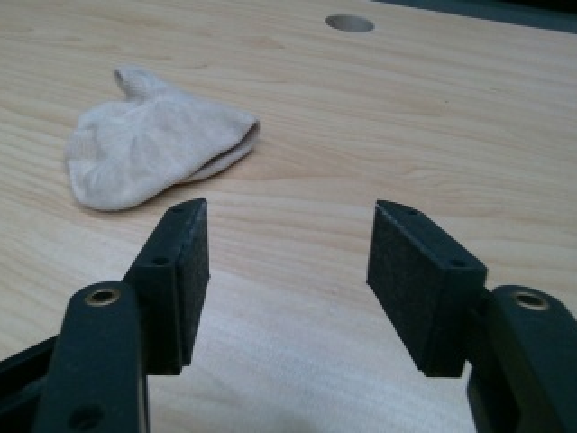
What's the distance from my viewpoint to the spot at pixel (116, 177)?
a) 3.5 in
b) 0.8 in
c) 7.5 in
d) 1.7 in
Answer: c
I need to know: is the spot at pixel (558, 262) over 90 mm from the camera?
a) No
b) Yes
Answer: b
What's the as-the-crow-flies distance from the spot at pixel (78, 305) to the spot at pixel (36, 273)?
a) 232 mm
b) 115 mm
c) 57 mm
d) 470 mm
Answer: b
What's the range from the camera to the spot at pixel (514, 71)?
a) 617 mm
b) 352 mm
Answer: b
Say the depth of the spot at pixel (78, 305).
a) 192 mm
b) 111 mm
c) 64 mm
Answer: c
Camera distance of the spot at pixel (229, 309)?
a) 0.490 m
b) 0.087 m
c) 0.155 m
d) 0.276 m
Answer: c
